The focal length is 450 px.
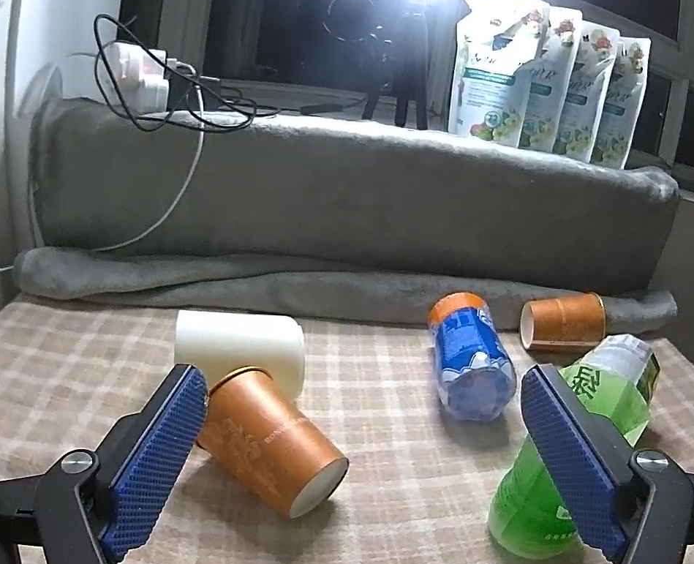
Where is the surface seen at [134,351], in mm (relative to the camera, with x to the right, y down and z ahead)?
(-194, 66, 375)

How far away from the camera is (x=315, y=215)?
0.48m

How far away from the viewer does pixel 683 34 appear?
1.05 m

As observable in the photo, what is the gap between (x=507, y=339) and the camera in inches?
18.92

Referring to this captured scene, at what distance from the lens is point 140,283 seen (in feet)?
1.43

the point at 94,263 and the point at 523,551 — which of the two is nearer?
the point at 523,551

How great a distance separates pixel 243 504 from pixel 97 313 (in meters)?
0.27

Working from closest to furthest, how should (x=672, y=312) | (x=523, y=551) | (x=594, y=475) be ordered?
(x=594, y=475), (x=523, y=551), (x=672, y=312)

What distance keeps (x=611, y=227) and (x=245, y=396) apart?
48.6 cm

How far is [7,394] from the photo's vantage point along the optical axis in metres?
0.28

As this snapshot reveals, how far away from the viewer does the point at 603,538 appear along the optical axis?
6.3 centimetres

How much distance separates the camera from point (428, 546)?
242mm

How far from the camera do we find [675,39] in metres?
1.07

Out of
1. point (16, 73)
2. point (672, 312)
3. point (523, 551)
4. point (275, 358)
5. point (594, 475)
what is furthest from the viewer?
point (672, 312)

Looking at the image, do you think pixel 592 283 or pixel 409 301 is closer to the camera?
pixel 409 301

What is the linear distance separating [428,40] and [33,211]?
20.87 inches

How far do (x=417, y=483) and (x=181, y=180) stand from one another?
365mm

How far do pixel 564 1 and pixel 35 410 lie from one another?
58.83 inches

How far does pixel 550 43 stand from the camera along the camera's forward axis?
526mm

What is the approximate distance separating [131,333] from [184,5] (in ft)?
3.15

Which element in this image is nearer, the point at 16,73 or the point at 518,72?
the point at 16,73

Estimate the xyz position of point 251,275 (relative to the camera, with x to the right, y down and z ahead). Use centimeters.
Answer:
(-10.2, -0.6, 47.5)

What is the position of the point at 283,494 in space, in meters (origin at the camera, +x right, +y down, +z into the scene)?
(-0.036, 0.120, 0.231)
